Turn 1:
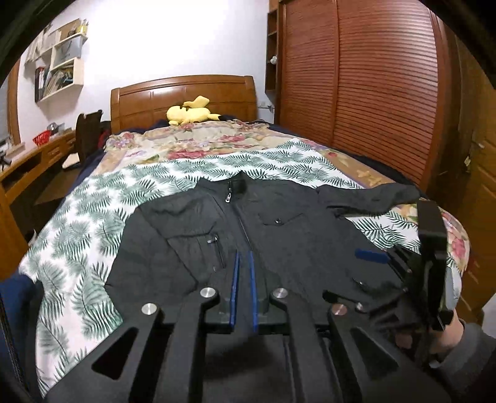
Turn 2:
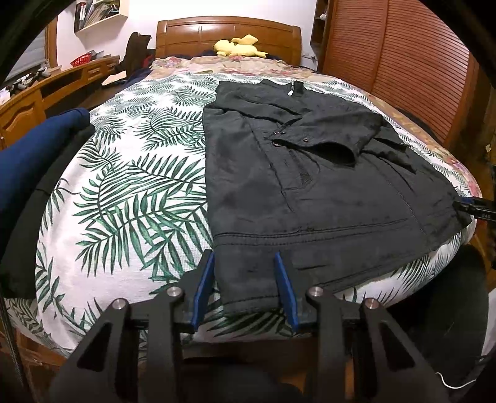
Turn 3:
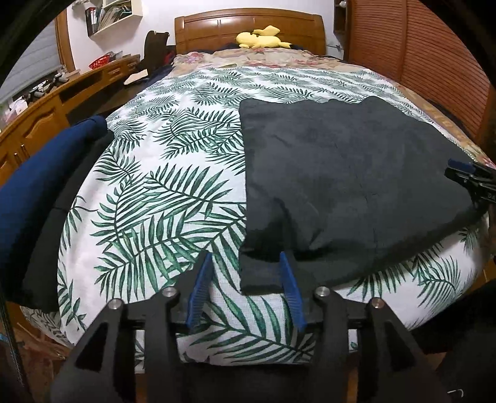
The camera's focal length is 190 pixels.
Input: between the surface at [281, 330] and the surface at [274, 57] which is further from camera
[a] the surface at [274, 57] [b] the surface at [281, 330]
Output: [a]
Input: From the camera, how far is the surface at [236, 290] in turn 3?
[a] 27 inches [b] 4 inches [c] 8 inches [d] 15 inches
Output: [b]
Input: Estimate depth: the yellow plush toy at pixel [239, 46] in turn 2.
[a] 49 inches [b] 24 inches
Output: [a]
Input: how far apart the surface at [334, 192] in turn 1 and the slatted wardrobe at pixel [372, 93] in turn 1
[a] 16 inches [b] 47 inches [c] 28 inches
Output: [c]
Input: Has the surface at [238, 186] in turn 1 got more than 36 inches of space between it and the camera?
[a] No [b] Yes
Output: [a]
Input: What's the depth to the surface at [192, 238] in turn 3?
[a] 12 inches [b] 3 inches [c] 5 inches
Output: [c]
